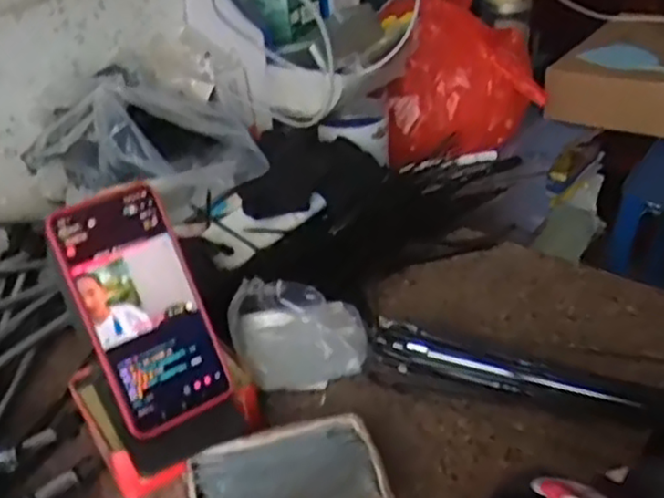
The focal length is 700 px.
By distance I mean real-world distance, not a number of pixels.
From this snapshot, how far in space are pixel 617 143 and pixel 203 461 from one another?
2.945ft

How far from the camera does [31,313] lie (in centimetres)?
66.4

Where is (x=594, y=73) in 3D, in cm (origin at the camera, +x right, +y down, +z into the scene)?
(39.6, -26.5, 105.9)

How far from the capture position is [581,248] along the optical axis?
107.5 centimetres

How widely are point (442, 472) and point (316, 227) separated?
30.5 centimetres

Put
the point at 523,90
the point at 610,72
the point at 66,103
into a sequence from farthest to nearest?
the point at 610,72, the point at 523,90, the point at 66,103

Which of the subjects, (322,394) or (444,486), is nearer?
(444,486)

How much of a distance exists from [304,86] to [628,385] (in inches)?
18.04

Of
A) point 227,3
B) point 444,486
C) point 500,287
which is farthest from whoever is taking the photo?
point 227,3

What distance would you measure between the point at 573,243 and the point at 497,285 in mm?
446

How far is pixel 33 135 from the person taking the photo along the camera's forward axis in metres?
0.778

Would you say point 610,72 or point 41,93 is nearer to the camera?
point 41,93

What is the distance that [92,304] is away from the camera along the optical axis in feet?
1.530

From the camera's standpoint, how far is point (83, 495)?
496mm

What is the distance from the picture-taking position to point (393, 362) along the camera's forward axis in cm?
59.2

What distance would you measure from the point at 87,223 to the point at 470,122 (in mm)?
622

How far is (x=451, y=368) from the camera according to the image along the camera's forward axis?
577mm

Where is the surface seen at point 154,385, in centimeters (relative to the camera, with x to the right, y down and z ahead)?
(-12.2, 9.4, 48.1)

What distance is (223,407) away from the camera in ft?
1.646

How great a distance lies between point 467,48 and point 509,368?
488 mm

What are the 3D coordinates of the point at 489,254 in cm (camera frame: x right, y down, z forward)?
(16.4, 0.6, 73.1)

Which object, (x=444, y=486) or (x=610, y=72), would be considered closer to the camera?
(x=444, y=486)

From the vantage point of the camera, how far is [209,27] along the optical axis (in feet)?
2.854
